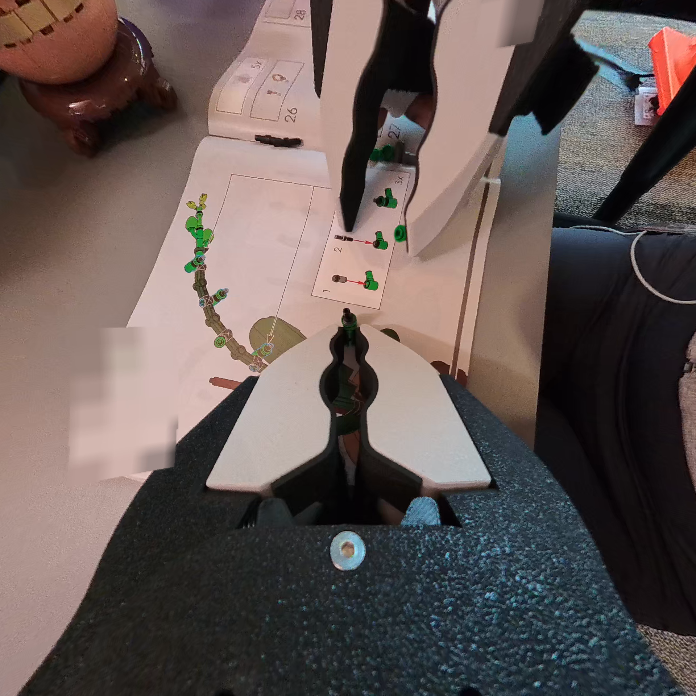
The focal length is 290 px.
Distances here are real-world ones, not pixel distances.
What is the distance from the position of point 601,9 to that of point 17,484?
18.44 inches

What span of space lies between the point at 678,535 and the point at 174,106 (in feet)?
1.433

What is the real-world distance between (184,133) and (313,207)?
0.103m

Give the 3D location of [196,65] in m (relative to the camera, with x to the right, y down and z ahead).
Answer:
(-0.102, -0.191, 0.197)

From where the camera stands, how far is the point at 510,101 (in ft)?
0.301

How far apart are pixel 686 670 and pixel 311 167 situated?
1241 mm

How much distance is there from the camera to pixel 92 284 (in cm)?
16.6

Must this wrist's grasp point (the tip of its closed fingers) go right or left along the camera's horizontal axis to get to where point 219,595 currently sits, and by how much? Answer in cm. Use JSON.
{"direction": "left", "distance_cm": 2.0}

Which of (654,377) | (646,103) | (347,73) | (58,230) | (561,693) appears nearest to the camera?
(561,693)

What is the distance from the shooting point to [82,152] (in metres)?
0.179

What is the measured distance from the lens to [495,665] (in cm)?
3.8

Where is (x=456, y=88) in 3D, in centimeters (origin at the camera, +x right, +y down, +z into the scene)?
(3.7, -8.8, 9.9)

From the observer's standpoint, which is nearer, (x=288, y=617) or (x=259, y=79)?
(x=288, y=617)

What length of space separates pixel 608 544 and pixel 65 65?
0.458m

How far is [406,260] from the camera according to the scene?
0.507 feet

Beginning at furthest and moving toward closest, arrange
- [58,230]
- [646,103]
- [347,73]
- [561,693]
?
[646,103], [58,230], [347,73], [561,693]

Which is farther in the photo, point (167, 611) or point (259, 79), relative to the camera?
point (259, 79)

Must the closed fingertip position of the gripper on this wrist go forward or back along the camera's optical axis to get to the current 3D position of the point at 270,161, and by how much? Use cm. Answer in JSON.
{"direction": "forward", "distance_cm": 3.0}

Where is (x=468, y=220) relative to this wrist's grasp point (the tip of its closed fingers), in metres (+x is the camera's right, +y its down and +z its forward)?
(0.065, -0.060, 0.012)

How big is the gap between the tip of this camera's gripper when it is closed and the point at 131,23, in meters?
0.231

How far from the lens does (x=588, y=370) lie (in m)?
0.246

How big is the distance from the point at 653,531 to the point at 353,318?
26.8cm

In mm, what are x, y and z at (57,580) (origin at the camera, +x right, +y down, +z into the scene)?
(-131, 105, 132)

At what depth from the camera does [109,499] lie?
139mm

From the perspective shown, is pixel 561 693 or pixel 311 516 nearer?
pixel 561 693

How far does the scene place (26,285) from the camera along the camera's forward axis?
0.169m

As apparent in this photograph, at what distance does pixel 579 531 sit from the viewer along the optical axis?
0.181 feet
